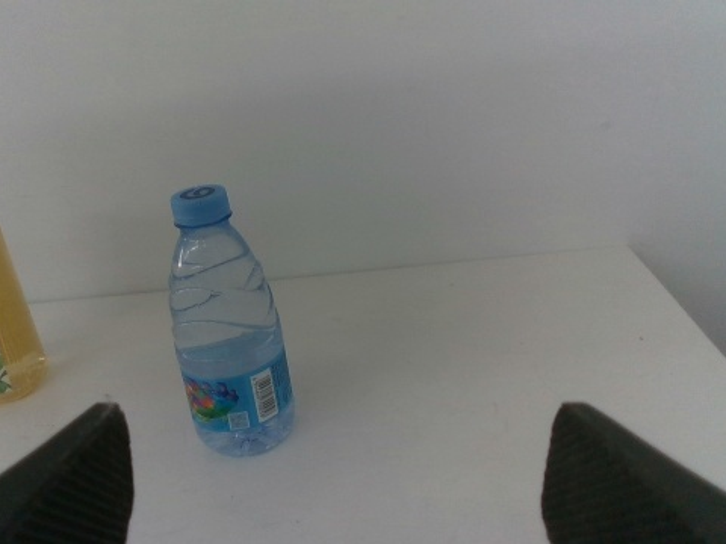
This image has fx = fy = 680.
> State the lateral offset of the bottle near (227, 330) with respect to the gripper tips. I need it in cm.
It's 5.0 centimeters left.
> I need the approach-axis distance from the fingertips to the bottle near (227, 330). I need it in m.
About 0.248 meters, forward only.
